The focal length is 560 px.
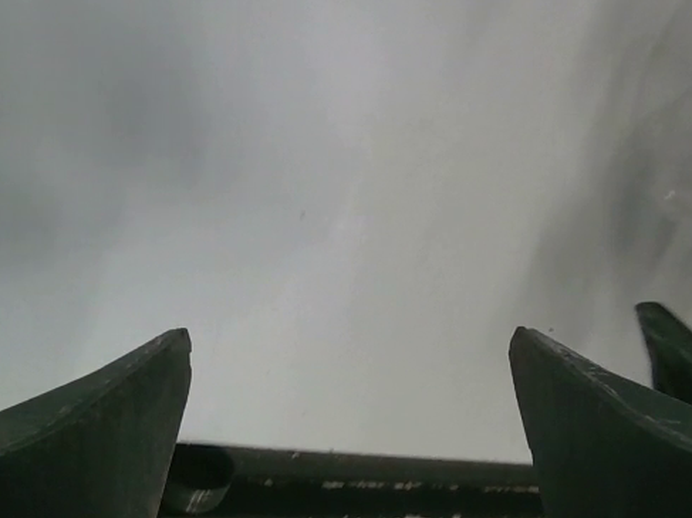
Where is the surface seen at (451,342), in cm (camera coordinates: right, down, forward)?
(4.6, 3.6, 24.0)

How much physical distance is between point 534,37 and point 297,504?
0.699ft

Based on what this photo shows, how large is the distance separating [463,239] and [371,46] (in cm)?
8.3

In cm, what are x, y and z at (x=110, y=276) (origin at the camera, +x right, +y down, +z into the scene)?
(-7.6, 0.6, 17.8)

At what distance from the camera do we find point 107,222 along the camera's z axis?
0.173m

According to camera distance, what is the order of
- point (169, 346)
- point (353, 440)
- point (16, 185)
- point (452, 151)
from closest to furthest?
point (169, 346) → point (16, 185) → point (452, 151) → point (353, 440)

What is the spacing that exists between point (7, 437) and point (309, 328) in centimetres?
13.7

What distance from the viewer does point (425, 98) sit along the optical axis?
19.8cm

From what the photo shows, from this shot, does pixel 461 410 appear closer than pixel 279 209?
No

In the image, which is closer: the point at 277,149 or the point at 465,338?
the point at 277,149

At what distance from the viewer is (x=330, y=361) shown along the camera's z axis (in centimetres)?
22.0

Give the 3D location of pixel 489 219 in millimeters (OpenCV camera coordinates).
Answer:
(58, -16, 225)

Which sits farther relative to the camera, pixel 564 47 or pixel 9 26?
pixel 564 47

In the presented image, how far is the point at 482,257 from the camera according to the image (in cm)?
23.0

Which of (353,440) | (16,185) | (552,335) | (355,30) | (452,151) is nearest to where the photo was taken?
(16,185)

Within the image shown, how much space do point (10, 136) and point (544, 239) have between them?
0.200 meters

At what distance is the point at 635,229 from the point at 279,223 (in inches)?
6.77

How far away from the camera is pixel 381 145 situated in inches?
7.77

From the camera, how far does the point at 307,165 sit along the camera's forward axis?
19.0 cm

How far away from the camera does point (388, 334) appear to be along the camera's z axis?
22.6 centimetres

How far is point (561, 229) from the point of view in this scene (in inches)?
9.48

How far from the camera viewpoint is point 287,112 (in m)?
0.182

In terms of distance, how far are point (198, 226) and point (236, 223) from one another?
0.013 m
